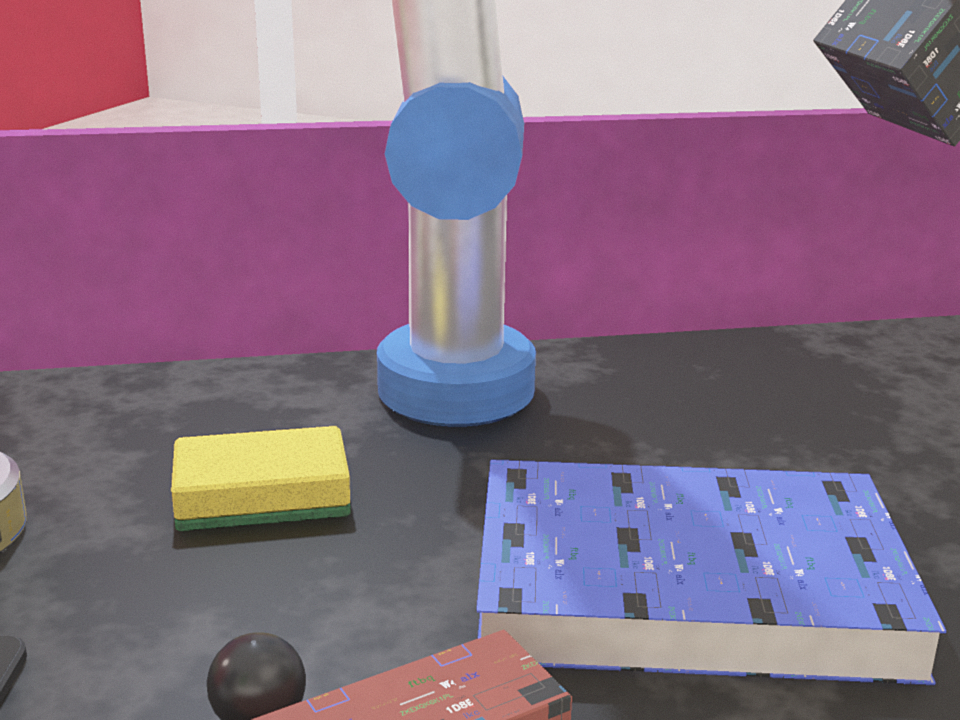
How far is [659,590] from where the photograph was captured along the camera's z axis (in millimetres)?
539

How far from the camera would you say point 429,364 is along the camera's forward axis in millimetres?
746

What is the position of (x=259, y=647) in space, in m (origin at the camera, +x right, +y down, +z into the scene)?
(-0.088, 0.114, 0.480)

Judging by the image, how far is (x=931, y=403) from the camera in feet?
2.580

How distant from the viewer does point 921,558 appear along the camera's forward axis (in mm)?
618

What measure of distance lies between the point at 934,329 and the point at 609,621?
494mm

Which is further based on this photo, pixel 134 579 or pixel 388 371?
pixel 388 371

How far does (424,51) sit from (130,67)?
4256 millimetres

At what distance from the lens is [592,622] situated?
1.721 ft

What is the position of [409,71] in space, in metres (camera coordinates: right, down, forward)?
(-0.040, -0.164, 0.686)

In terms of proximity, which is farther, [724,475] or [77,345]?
[77,345]

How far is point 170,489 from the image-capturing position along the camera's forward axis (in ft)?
2.200

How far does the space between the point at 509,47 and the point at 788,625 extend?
3.782m

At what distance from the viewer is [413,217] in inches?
28.59

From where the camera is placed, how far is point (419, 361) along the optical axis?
0.750 metres

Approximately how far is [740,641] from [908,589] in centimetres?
8.4

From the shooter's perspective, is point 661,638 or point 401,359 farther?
point 401,359
